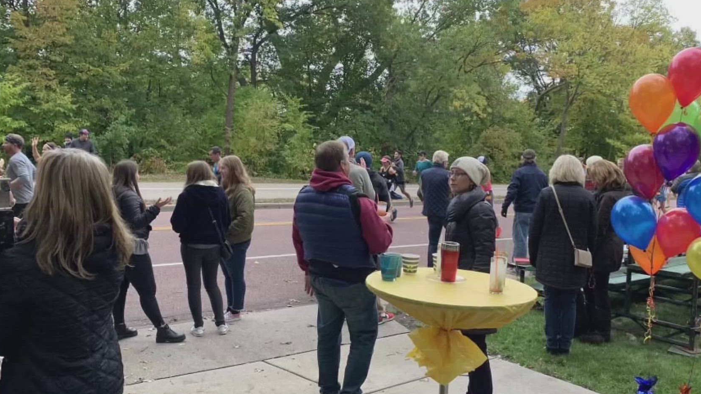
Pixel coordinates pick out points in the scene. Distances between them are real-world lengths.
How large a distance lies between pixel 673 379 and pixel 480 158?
3636 mm

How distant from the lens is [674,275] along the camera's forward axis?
6088 millimetres

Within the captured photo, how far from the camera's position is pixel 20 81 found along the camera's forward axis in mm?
22257

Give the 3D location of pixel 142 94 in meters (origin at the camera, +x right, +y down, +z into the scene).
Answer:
(-9.87, -4.84, 26.76)

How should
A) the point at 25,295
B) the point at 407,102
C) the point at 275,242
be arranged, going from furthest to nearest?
the point at 407,102, the point at 275,242, the point at 25,295

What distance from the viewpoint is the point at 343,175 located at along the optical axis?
375cm

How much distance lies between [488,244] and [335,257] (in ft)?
3.66

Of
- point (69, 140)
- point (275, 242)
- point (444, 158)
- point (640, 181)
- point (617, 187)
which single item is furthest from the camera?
point (69, 140)

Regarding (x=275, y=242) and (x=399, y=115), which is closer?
(x=275, y=242)

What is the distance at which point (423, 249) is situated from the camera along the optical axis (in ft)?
35.5

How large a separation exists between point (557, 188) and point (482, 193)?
1.37m

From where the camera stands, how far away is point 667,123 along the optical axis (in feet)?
15.2

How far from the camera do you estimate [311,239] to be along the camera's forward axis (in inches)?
149

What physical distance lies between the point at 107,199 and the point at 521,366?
3.94m

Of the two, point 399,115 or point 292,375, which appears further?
point 399,115

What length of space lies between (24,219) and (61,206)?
0.72ft

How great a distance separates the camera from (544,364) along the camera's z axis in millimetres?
4980

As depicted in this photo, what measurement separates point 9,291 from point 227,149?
1008 inches

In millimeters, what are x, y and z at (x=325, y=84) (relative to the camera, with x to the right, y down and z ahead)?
(-1432, -6425, 32179)

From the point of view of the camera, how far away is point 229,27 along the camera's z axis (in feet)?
93.5

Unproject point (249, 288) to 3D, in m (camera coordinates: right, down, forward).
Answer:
(-1.36, 1.22, 7.52)

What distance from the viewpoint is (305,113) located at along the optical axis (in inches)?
1123

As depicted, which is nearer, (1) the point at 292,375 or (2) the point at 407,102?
(1) the point at 292,375
